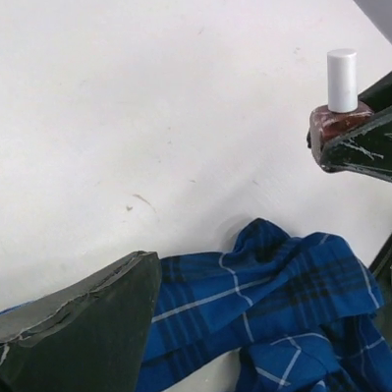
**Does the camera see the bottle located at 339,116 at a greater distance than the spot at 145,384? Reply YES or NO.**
NO

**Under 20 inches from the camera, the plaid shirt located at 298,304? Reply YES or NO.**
YES

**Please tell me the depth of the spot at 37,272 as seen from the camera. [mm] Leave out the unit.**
382

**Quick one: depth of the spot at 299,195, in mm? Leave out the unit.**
489

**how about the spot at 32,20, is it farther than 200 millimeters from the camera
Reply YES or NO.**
YES

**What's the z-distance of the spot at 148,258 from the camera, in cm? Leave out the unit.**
14.6

